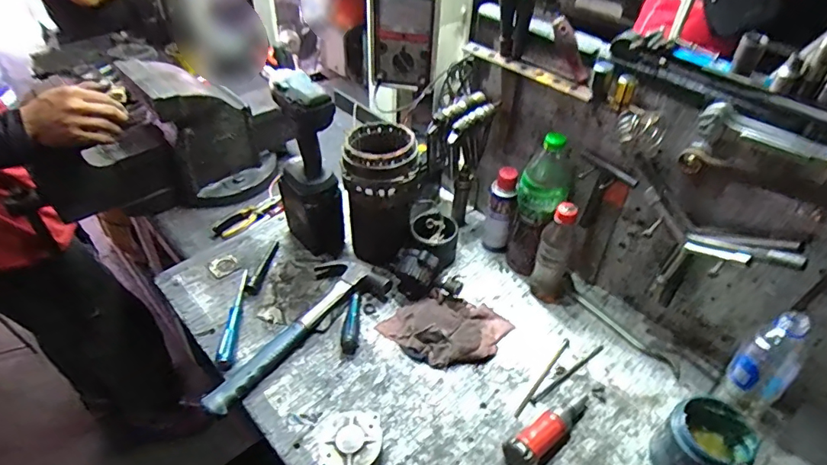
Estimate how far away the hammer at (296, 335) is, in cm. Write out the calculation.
Edge pixels: (200, 402), (377, 272)
Real span across the view: about 35.2 cm
Span in pixels = sqrt((377 - 200)^2 + (402 - 272)^2) = 220 px
Focal length: about 480 px
Distance = focal length * real span / span in pixels = 480 * 35.2 / 220 = 76.8 cm
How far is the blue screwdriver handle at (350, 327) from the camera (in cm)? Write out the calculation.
Edge pixels: (353, 293), (348, 355)
Real span across the view: about 10.1 cm
Span in pixels = sqrt((353 - 348)^2 + (355 - 293)^2) = 62 px
Distance = focal length * real span / span in pixels = 480 * 10.1 / 62 = 78.2 cm
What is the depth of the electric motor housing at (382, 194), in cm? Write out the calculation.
Edge pixels: (382, 122), (382, 265)
Real span across the view: about 25.6 cm
Span in pixels = 265 - 122 = 143 px
Distance = focal length * real span / span in pixels = 480 * 25.6 / 143 = 85.9 cm
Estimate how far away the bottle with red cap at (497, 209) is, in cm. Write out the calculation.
Edge pixels: (507, 165), (493, 252)
Real span across the view: about 16.1 cm
Span in pixels = sqrt((507 - 493)^2 + (252 - 165)^2) = 88 px
Distance = focal length * real span / span in pixels = 480 * 16.1 / 88 = 87.8 cm
